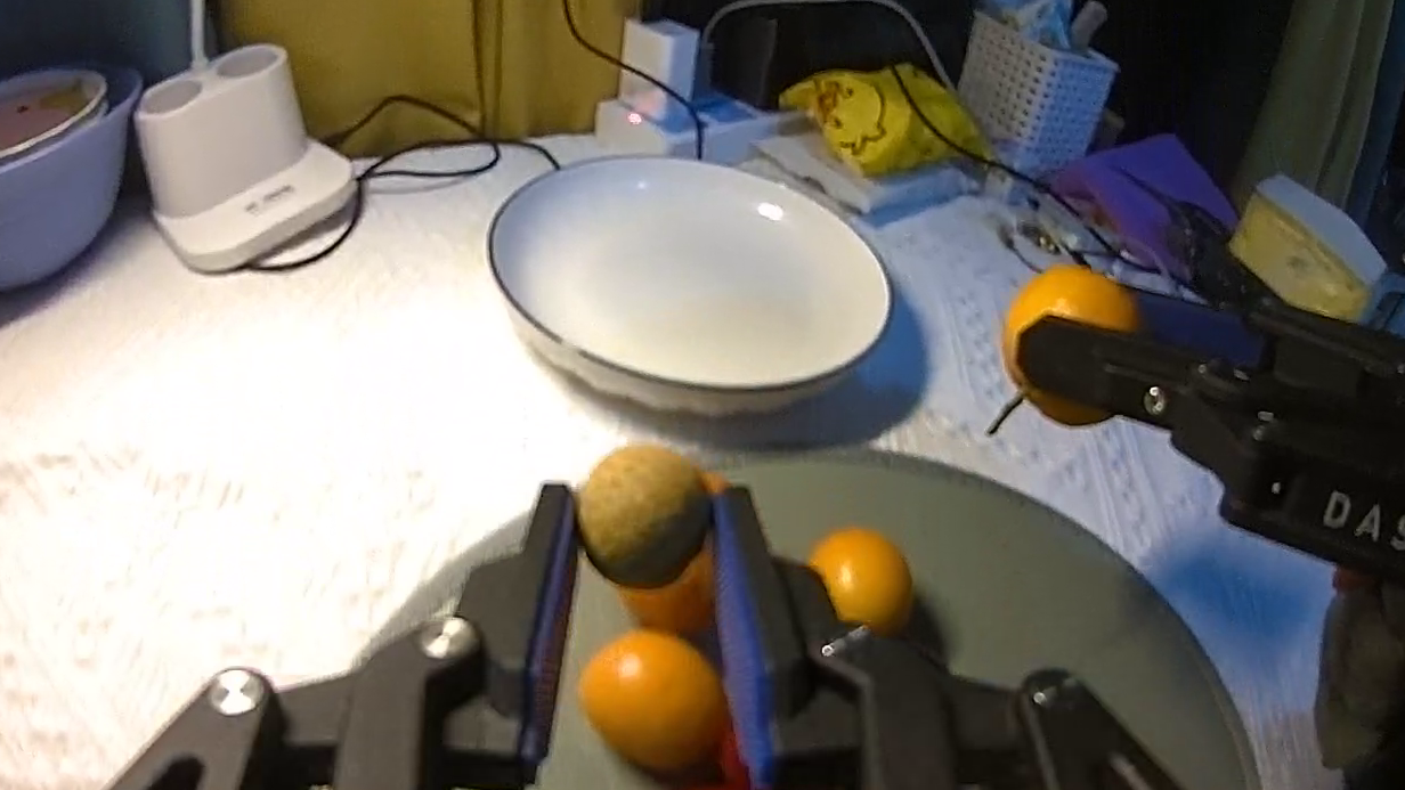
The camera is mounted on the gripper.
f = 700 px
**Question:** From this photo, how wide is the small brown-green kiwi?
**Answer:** 2.3 cm

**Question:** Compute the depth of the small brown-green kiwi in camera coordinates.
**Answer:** 11.0 cm

